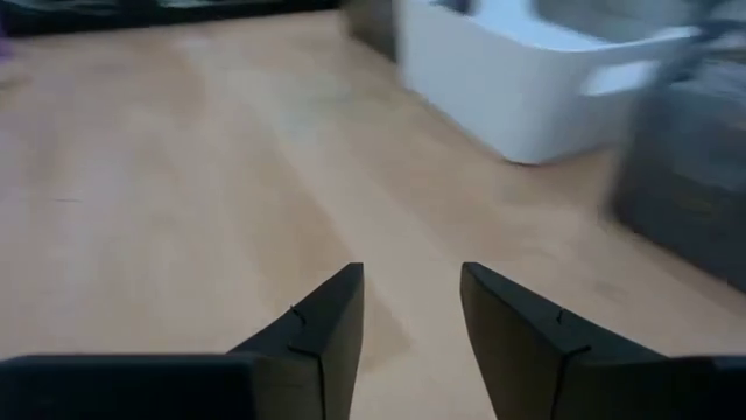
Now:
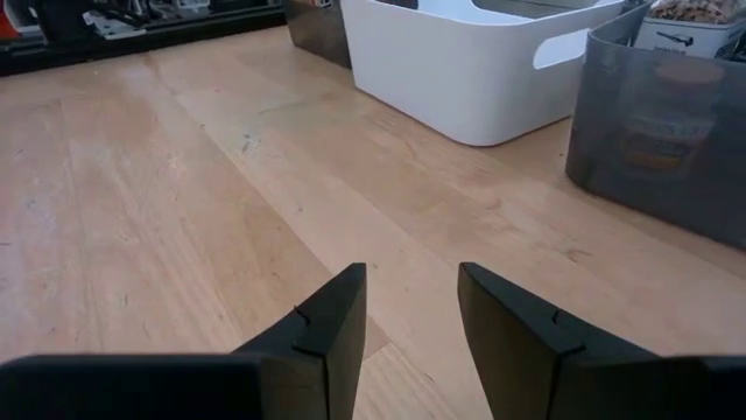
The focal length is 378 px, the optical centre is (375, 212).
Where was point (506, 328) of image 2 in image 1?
on the gripper
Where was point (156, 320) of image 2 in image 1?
[203, 293]
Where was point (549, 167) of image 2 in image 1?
[592, 194]
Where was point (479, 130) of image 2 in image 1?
[525, 147]
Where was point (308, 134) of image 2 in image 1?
[353, 128]
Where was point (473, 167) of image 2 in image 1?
[512, 184]
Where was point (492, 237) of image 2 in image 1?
[523, 259]
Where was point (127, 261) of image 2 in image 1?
[179, 233]
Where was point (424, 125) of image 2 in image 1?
[468, 133]
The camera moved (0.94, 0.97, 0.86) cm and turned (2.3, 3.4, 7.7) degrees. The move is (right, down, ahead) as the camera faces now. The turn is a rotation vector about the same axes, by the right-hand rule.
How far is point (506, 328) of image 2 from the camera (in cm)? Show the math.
Same point in image 1: it moves with the camera, so can't triangulate
Estimated depth ≈ 7.5 cm
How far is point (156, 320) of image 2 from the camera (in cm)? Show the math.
Same point in image 1: (203, 293)
Lens distortion: small
With the camera's turn undone = (203, 293) rotated by (-2.3, -3.4, -7.7) degrees = (187, 336)
Shift in x = 187 − 156 = 31 px
Pixels from centre = 187 − 375 = -188 px
Depth = (focal length × move right − pixels from centre × move ahead) ÷ shift = (378 × 0.94 − (-188) × 0.86) ÷ 31 = (355.32 − (-161.68)) ÷ 31 = 517 ÷ 31 = 16.7 cm
